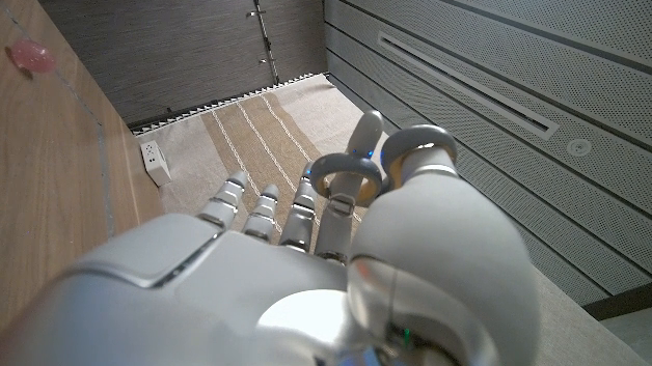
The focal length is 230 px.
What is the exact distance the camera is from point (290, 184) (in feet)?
2.60

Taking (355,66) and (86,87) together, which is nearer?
(86,87)

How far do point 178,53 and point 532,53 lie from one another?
2.06 m

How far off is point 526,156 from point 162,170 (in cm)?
165.4

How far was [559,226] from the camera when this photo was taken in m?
1.19

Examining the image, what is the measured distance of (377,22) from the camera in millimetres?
1677

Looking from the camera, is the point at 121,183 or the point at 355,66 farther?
the point at 355,66

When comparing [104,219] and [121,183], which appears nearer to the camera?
[104,219]

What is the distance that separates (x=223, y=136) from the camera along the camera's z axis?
925 millimetres

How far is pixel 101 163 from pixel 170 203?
295 mm

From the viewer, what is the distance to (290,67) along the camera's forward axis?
2116 mm

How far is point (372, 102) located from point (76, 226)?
6.568ft

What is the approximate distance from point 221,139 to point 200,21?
1228 millimetres

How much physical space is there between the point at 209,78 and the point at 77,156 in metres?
1.64

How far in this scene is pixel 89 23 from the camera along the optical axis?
136.5 cm

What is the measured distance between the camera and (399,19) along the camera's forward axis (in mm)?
1526

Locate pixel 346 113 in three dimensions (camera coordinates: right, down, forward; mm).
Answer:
(91, -285, 1039)

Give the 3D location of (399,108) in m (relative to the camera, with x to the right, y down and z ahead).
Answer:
(0.571, -0.535, 1.810)

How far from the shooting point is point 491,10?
3.616 ft

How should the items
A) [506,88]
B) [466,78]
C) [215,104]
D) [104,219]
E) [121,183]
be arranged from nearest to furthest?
[104,219] → [121,183] → [215,104] → [506,88] → [466,78]

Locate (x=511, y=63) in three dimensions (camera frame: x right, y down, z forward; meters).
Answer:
(0.890, -0.528, 1.115)

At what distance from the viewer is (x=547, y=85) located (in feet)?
3.40

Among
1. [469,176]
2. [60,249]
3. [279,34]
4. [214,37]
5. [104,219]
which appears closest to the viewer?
[60,249]
